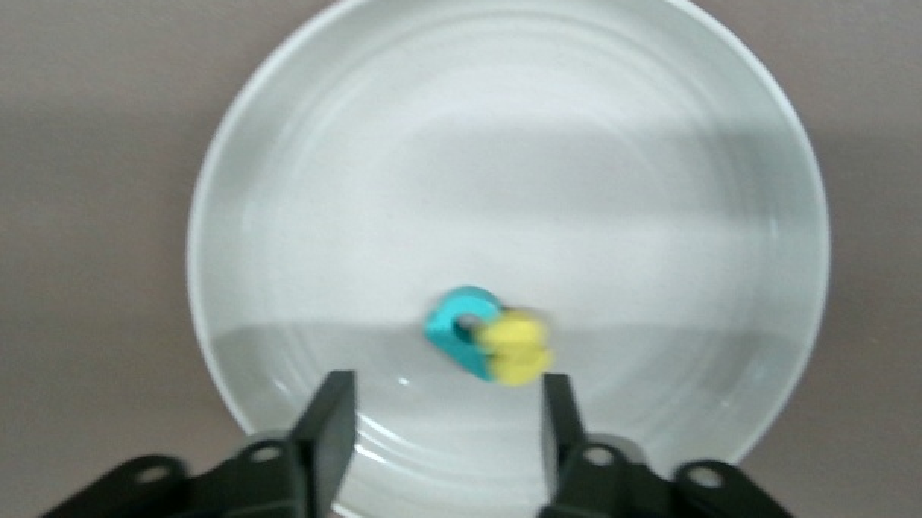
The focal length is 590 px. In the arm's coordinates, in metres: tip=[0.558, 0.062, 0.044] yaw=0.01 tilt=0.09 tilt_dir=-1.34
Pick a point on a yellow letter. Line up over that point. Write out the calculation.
Yellow letter: at (520, 348)
Going straight down, the gripper lands at: (454, 345)
Offset right in the image: about 0.022 m
Offset up in the image: about 0.000 m
Image right, in the arm's axes = (cos(yaw), sin(yaw)) = (cos(0.01), sin(0.01)) = (1.000, 0.010)
Image up, in the arm's axes = (-sin(yaw), cos(yaw)) = (-0.010, 1.000)
Move = offset right * image right + offset up * image up = 0.022 * (1.000, 0.010) + 0.000 * (-0.010, 1.000) = (0.022, 0.000) m
New position = tip + move = (0.558, 0.062) + (0.022, 0.000) = (0.580, 0.062) m
Length of the move = sqrt(0.022^2 + 0.000^2) = 0.022 m
Lined up already (within 0.02 m)? 0.022 >= 0.02, so no
